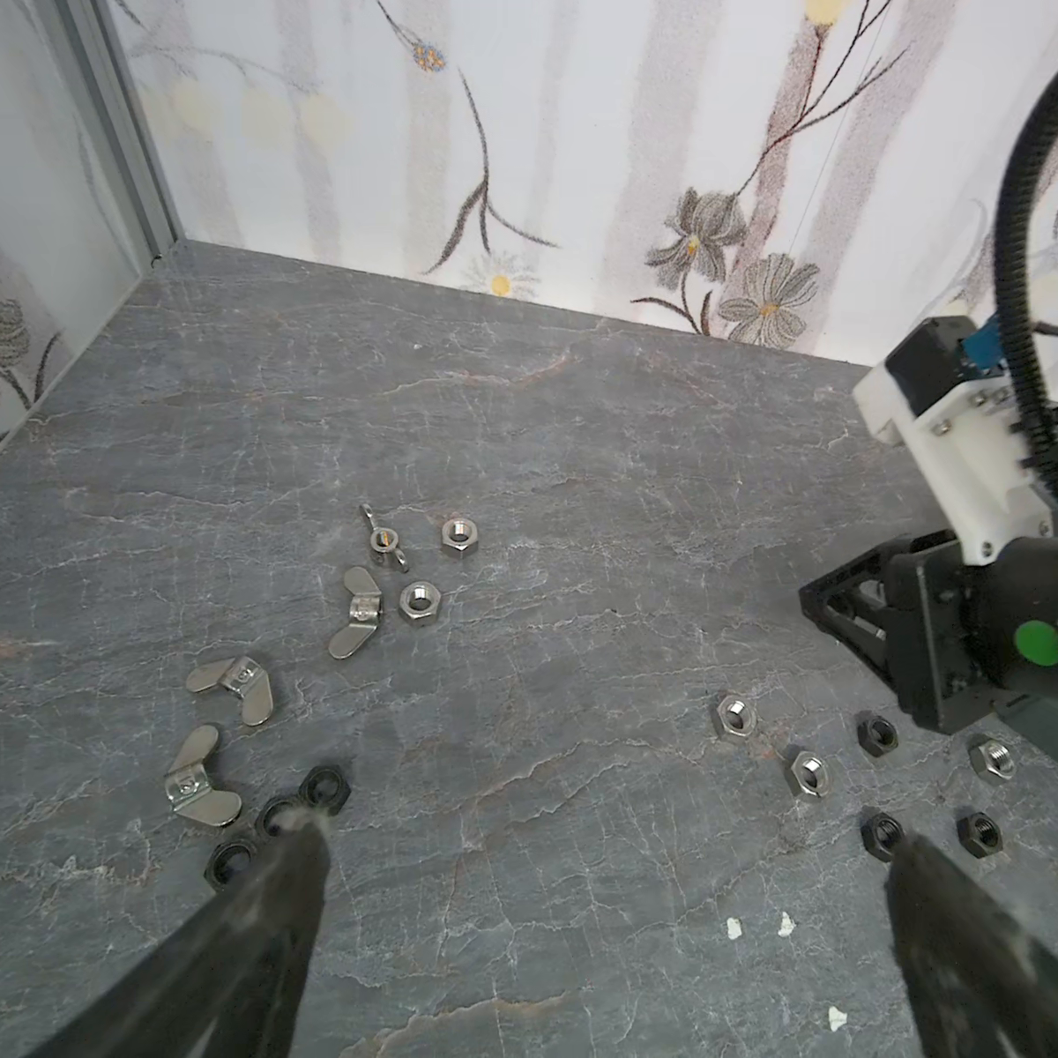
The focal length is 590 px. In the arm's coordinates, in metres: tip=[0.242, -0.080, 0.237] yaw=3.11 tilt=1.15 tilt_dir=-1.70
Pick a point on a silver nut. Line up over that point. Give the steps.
Silver nut: pixel (460, 538)
Spot straight below the gripper: (490, 975)
Offset right in the image ≈ -0.045 m
Offset up in the image ≈ 0.230 m
Image right, in the arm's axes = (cos(yaw), sin(yaw)) = (cos(3.11), sin(3.11)) = (-1.000, 0.032)
Image up, in the arm's axes = (-sin(yaw), cos(yaw)) = (-0.032, -1.000)
Move = offset right × image right + offset up × image up = -0.045 × (-1.000, 0.032) + 0.230 × (-0.032, -1.000) = (0.038, -0.231) m
New position = tip + move = (0.242, -0.080) + (0.038, -0.231) = (0.280, -0.311) m
Length of the move = √(0.038² + (-0.231)²) = 0.234 m
Lined up before the move (within 0.02 m)? 0.234 ≥ 0.02, so no
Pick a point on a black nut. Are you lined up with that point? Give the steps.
Black nut: pixel (978, 831)
Spot straight below the gripper: (490, 975)
Offset right in the image ≈ 0.282 m
Offset up in the image ≈ 0.066 m
Image right, in the arm's axes = (cos(yaw), sin(yaw)) = (cos(3.11), sin(3.11)) = (-1.000, 0.032)
Image up, in the arm's axes = (-sin(yaw), cos(yaw)) = (-0.032, -1.000)
Move = offset right × image right + offset up × image up = 0.282 × (-1.000, 0.032) + 0.066 × (-0.032, -1.000) = (-0.284, -0.057) m
New position = tip + move = (0.242, -0.080) + (-0.284, -0.057) = (-0.042, -0.137) m
Length of the move = √((-0.284)² + (-0.057)²) = 0.290 m
Lined up (within 0.02 m)? 0.290 ≥ 0.02, so no
